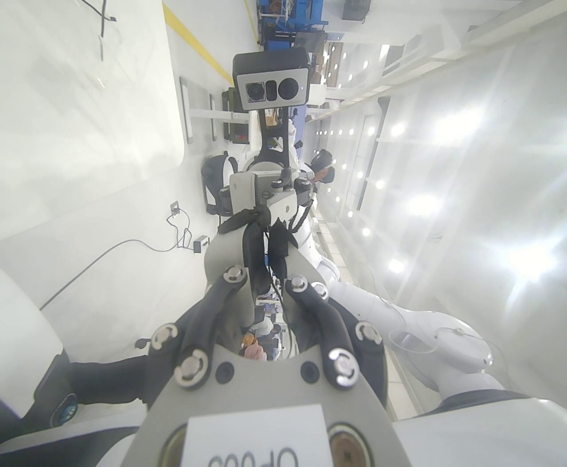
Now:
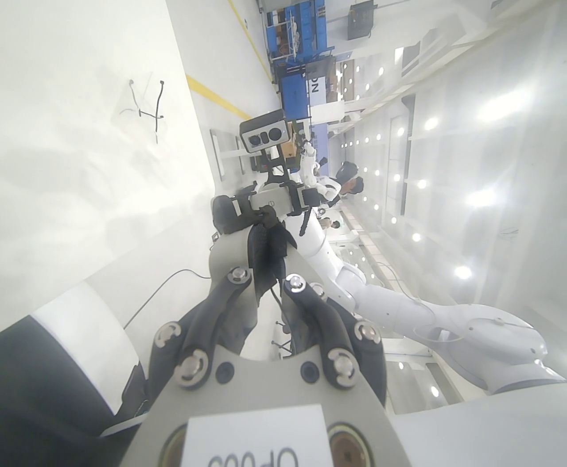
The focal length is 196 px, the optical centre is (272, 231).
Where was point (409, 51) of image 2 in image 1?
[394, 51]
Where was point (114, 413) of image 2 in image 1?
[20, 416]
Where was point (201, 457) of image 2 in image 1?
on the gripper
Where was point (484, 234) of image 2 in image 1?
[418, 236]
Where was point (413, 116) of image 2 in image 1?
[384, 119]
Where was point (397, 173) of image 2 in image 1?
[361, 170]
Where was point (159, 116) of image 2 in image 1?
[109, 16]
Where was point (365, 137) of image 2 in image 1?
[339, 129]
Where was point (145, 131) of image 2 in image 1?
[82, 29]
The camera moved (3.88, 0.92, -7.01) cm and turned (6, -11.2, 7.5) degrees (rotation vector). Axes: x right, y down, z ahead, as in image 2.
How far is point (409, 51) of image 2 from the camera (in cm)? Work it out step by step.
Same point in image 1: (394, 51)
Lens distortion: small
Corrected for the turn = (394, 51) rotated by (-6, 11.2, -7.5) degrees = (413, 48)
Parallax in x = 413 - 409 = 4 px, too small to triangulate
Estimated depth ≈ 494.0 cm
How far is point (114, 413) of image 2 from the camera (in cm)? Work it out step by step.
Same point in image 1: (20, 416)
Lens distortion: small
Corrected for the turn = (20, 416) rotated by (-6, 11.2, -7.5) degrees = (106, 444)
Parallax in y = 444 - 413 = 31 px
Pixels from centre = 444 - 231 = 213 px
Depth = (focal length × move down - pixels from centre × move ahead) / parallax = (196 × 0.92 - 213 × (-7.01)) / 31 = (180.32 - (-1493.13)) / 31 = 1673.45 / 31 = 54.0 cm
